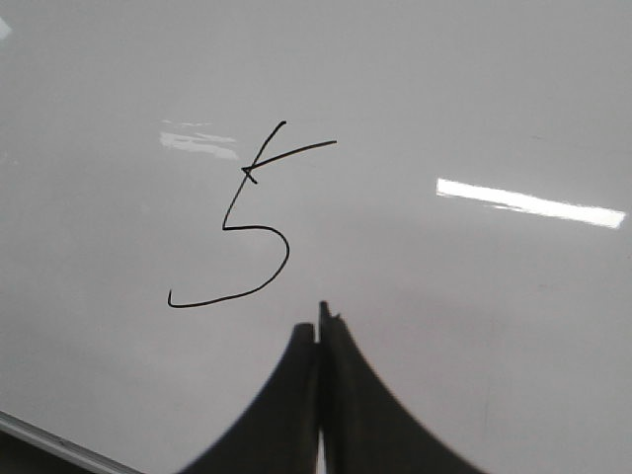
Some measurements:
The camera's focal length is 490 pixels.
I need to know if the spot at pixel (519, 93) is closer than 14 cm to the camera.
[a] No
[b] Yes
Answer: a
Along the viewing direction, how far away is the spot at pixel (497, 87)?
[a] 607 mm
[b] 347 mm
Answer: b
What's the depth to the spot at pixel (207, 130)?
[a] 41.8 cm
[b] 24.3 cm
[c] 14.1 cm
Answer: a
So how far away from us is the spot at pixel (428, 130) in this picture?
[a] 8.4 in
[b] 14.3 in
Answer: b
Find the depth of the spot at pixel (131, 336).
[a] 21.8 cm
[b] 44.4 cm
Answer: b
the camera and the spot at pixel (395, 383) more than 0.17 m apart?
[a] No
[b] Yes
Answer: b
